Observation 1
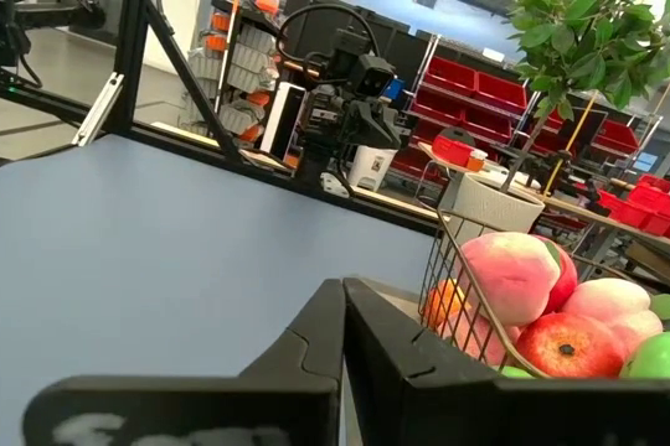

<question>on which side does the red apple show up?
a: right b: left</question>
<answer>a</answer>
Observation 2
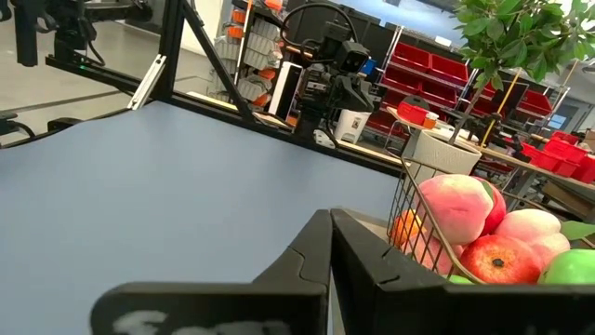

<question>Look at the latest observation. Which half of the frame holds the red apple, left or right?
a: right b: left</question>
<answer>a</answer>
